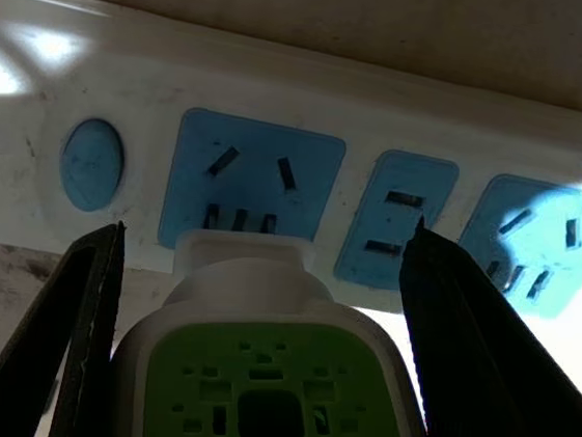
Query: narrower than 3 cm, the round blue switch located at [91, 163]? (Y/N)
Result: Y.
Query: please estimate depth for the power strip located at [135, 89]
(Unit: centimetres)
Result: Roughly 13.5 cm.
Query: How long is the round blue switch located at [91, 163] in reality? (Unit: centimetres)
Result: Roughly 2.1 cm.
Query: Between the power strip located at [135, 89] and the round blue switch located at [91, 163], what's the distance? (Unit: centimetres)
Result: Roughly 1.9 cm.
